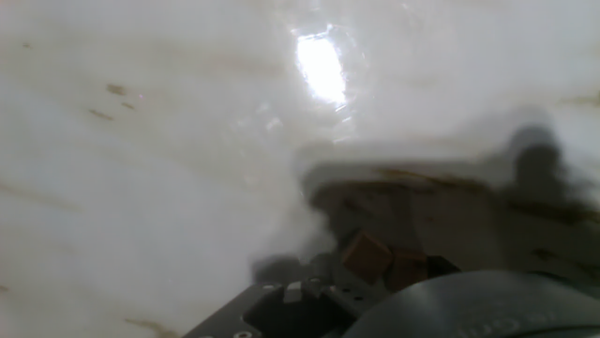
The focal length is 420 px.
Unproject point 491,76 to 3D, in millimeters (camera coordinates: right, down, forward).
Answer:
(98, -50, 224)

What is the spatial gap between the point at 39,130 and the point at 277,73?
138mm

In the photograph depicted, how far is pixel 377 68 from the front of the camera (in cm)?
22.7

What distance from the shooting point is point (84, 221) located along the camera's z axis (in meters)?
0.24

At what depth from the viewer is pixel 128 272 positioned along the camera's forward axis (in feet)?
0.81

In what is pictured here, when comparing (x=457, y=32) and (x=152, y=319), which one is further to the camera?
(x=152, y=319)

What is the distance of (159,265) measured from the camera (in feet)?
0.80

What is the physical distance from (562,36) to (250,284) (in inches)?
8.42

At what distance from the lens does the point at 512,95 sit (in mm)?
225

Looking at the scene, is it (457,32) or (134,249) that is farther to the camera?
(134,249)

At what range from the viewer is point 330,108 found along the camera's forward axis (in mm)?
230

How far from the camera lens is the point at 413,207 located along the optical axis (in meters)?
0.23

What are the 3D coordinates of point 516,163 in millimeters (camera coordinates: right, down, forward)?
(113, -4, 229)

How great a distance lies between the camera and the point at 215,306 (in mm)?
246

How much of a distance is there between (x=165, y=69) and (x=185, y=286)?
0.12m

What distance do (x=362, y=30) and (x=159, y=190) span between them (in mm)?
141

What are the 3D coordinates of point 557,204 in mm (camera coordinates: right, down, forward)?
(136, 18, 230)

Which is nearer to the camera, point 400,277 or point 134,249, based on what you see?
point 400,277

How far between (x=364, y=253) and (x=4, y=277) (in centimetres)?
21.0

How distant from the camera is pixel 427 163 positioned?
0.23 m

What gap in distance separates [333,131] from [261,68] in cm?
5.2
